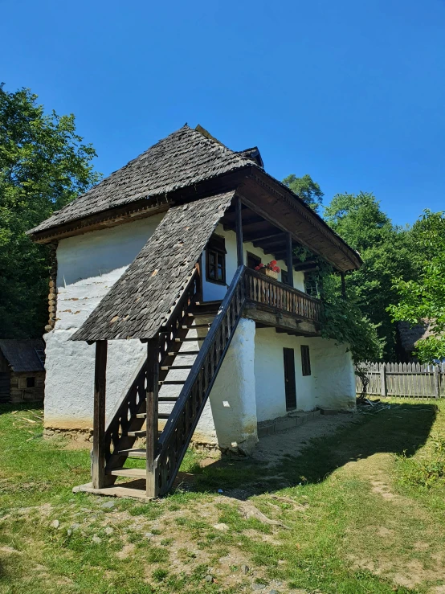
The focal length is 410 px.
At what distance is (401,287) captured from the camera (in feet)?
29.6

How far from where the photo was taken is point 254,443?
840cm

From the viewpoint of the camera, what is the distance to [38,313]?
20.4 m

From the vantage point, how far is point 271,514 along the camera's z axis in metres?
5.25

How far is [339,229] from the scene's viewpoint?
31.6 m

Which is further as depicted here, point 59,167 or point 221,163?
point 59,167

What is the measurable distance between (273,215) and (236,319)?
12.2ft

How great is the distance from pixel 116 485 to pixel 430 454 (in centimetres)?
604

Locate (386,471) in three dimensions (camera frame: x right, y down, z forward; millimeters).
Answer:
(2861, 3036, 7191)

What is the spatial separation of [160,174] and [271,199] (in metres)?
2.86

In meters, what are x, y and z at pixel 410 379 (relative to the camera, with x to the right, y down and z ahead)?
(8.63, 3.79, 18.91)

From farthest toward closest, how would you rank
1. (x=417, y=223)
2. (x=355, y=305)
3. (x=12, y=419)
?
1. (x=417, y=223)
2. (x=355, y=305)
3. (x=12, y=419)

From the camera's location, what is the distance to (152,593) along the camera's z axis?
3.49 m

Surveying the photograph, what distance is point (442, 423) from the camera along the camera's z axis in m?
12.0

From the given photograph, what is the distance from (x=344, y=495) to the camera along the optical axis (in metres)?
5.92

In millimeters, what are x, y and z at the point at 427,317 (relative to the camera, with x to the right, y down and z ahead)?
(3961, 388, 7969)

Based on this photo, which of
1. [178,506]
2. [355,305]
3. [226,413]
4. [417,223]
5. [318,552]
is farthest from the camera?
[417,223]

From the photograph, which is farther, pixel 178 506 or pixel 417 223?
pixel 417 223

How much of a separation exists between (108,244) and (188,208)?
10.3 feet

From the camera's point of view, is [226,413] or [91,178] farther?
[91,178]

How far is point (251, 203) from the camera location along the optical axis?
31.6ft

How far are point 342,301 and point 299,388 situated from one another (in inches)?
132

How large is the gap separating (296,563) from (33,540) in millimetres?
2871
